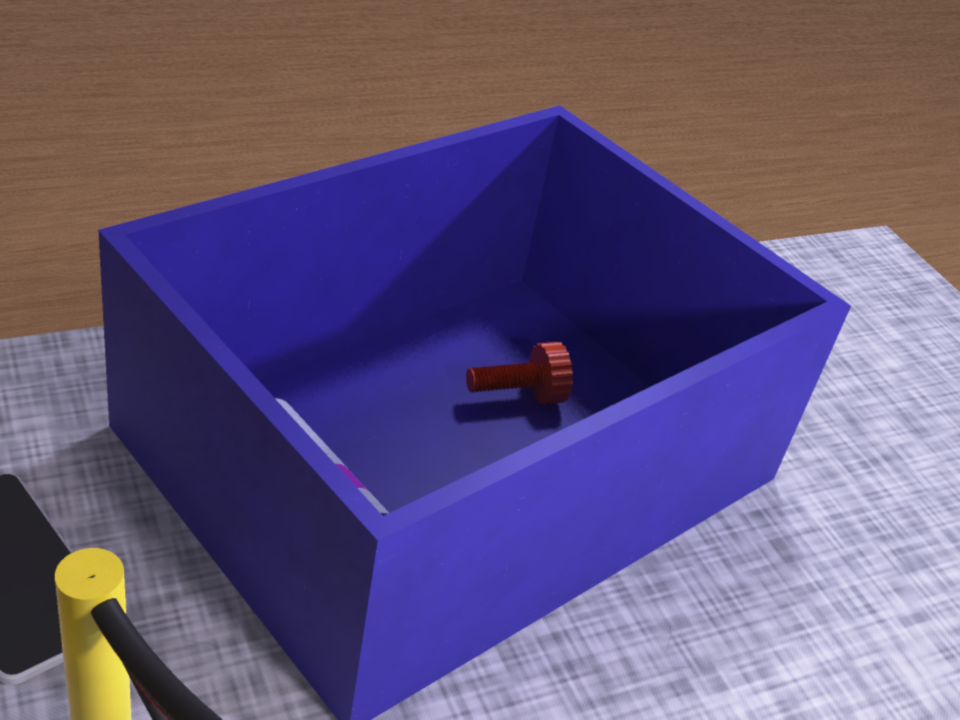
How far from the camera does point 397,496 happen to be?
84.5 cm

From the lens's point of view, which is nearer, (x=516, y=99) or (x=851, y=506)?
(x=851, y=506)

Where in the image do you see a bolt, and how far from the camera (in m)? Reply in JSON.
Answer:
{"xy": [536, 374], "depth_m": 0.925}

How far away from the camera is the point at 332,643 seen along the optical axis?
675 millimetres

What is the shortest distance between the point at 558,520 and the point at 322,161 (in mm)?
1859

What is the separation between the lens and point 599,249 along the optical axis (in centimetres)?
97.7

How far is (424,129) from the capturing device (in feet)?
8.637

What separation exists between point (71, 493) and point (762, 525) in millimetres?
491

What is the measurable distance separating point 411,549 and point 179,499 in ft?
0.785

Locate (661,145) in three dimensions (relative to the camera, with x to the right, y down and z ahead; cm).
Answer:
(41.7, -49.3, 274.8)

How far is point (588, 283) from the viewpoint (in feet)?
3.285

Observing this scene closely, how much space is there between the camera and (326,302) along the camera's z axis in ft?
2.997

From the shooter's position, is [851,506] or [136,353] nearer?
[136,353]

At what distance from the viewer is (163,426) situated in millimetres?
772

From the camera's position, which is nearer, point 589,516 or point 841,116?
point 589,516

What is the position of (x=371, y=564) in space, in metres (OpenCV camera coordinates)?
(-0.055, 0.103, 0.605)

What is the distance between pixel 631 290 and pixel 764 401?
18.4 cm

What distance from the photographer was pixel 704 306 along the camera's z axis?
0.907 metres
